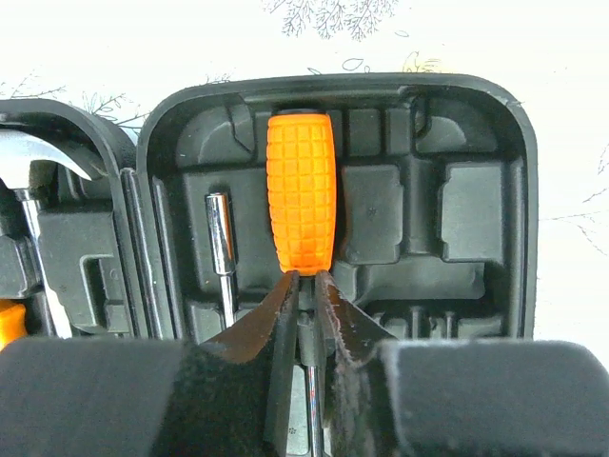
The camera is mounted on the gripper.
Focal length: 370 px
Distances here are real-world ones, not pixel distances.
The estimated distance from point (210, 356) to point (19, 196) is 17.4 cm.
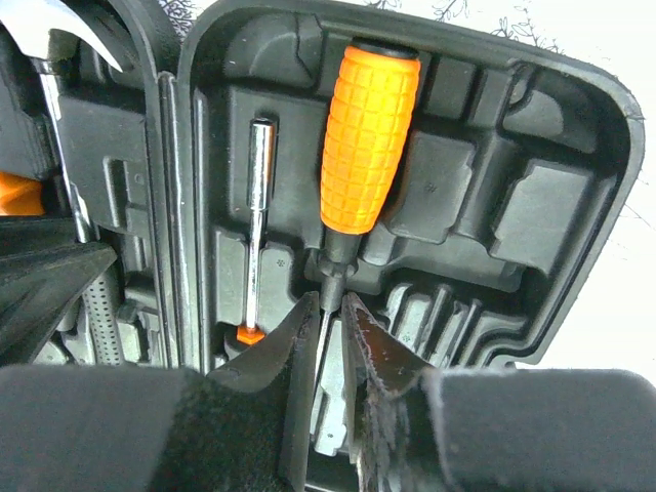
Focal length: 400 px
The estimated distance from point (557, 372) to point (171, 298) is 17.4 cm.
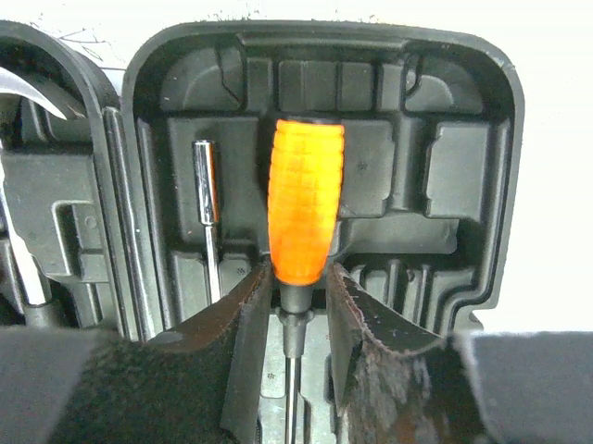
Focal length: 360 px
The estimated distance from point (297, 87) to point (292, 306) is 9.3 cm.
